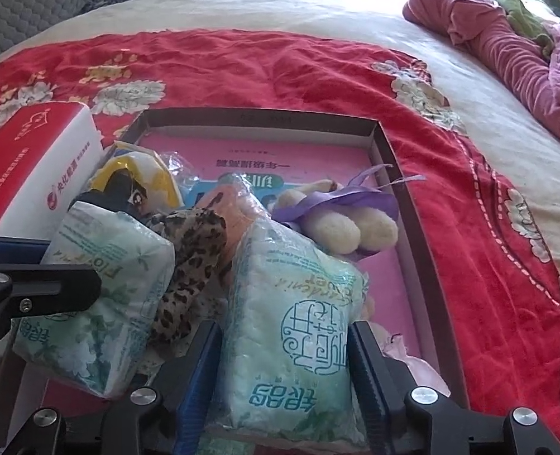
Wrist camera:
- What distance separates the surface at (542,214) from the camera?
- 27.9 cm
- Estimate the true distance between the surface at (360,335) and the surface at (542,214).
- 30.5 cm
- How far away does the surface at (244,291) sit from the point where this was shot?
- 10.7 cm
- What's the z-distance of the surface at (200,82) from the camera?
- 43.0 cm
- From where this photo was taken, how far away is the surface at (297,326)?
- 10.2 cm
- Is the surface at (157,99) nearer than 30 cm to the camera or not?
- no
